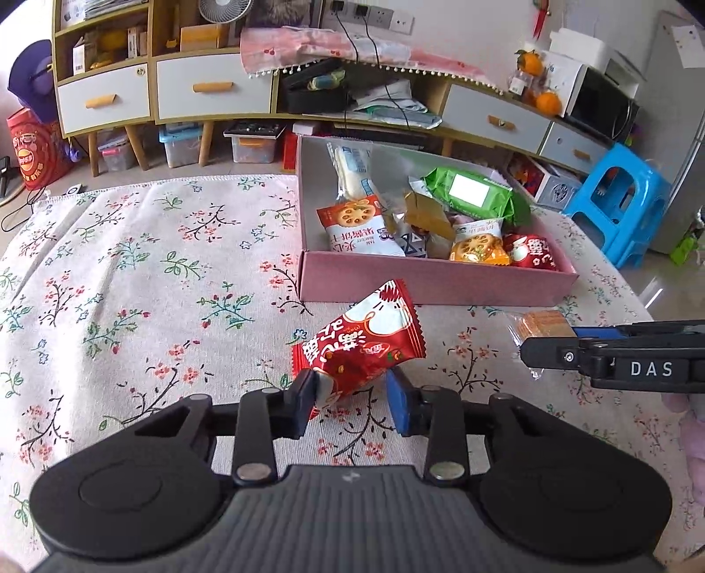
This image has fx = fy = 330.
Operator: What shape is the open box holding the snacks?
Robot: The open box is rectangular.
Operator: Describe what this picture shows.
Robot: A black gripper holds a red and white snack packet over a floral cloth, with an open pink box of snacks behind it, part of another gripper on the right, and a room with drawers and a blue stool in the background.
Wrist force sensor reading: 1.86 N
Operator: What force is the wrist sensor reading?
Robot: The wrist force sensor reads 1.86 N.
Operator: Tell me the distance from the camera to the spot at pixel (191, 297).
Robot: The distance from the camera to the spot at pixel (191, 297) is 20.8 cm.
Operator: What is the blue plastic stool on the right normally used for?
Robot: It is normally used for sitting on.
